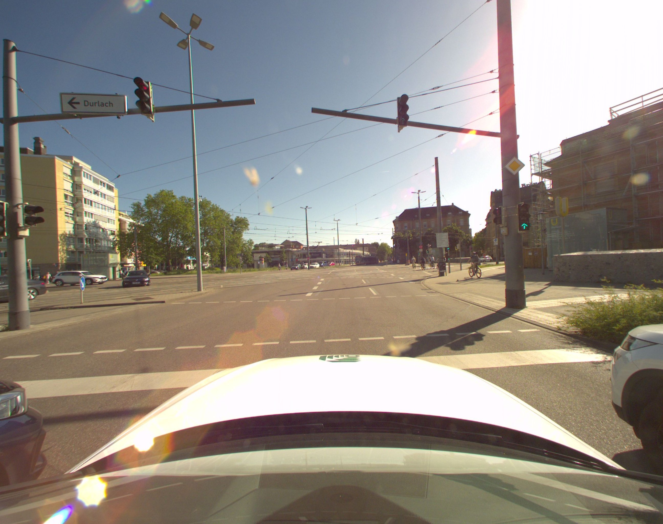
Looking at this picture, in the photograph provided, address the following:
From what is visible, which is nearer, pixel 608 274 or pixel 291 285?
pixel 608 274

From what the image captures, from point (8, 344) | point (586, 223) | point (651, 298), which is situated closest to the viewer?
point (651, 298)

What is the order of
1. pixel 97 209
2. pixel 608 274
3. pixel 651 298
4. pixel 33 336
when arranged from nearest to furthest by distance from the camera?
pixel 651 298 → pixel 33 336 → pixel 608 274 → pixel 97 209

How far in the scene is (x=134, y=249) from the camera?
5086 centimetres

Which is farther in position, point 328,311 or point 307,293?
point 307,293

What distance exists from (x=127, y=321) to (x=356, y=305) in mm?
6868

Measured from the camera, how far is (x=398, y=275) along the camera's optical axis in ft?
80.3

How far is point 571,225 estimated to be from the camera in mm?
18282

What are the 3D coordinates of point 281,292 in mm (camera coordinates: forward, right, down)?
(13407, -2974, 1727)

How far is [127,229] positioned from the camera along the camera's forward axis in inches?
2233

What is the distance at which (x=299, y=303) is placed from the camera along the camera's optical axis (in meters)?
9.68

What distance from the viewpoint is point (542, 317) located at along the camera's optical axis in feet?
20.7

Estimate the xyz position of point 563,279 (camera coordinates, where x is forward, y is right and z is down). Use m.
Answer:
(12.60, 11.55, 0.93)

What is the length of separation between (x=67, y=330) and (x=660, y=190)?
3499 centimetres

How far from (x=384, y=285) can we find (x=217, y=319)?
1119 centimetres

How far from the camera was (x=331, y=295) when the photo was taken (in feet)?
38.9

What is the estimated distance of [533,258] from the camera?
2475 cm

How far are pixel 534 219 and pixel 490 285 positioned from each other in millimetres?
26515

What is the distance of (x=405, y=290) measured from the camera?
13.5 m

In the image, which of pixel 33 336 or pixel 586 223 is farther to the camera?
pixel 586 223

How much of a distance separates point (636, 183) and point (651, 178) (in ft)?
4.07

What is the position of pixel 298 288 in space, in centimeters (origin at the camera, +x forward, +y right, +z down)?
(1520, -229, 171)

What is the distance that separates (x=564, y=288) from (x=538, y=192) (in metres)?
22.3
